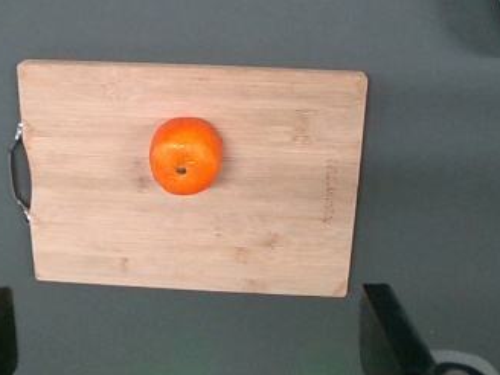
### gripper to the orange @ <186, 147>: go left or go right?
Left.

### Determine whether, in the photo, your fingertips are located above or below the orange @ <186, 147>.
Below.

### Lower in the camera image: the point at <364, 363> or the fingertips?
The point at <364, 363>.

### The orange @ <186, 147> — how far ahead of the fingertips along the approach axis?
0.355 metres.

